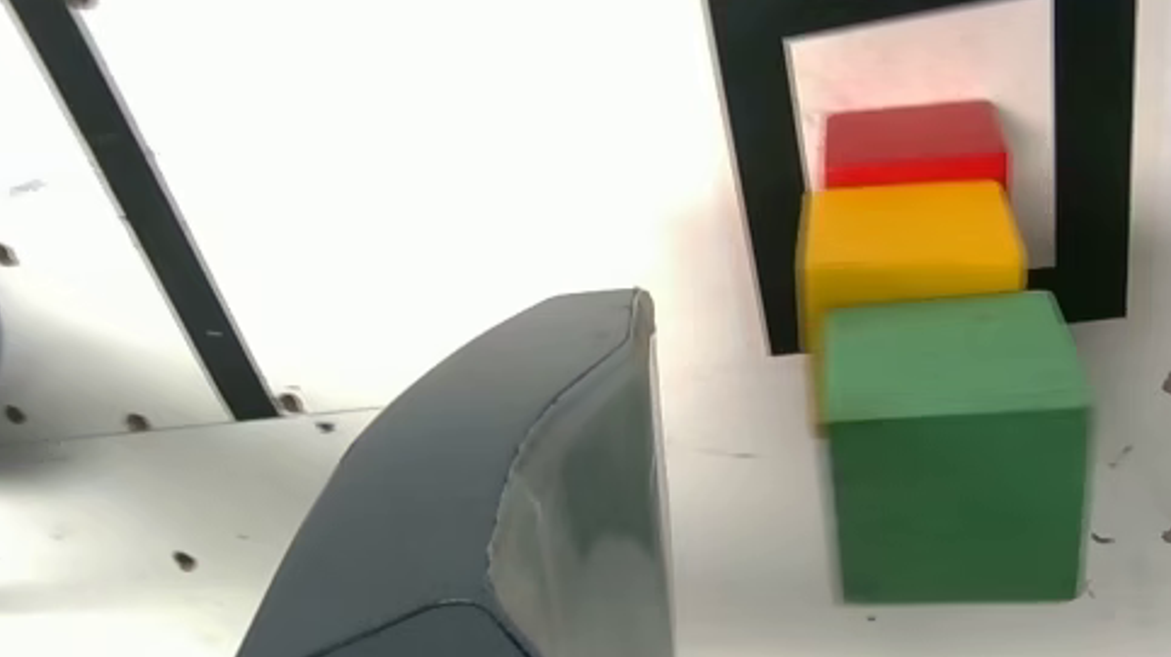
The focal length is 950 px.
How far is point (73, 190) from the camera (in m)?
0.291
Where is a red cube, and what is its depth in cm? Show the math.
Pixel: (944, 141)
Edges: (825, 146), (1004, 146)
Size in pixels = 1004 − 825 = 179 px
Real size ≈ 3.9 cm
Distance = focal length × real size / size in pixels = 950 × 3.9 / 179 = 20.7 cm
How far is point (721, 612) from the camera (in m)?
0.339
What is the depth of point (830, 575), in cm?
32.2
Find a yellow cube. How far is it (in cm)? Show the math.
Pixel: (917, 241)
Edges: (801, 292), (1015, 221)
Size in pixels = √((1015 − 801)² + (292 − 221)²) = 225 px
Real size ≈ 4.5 cm
Distance = focal length × real size / size in pixels = 950 × 4.5 / 225 = 19.0 cm
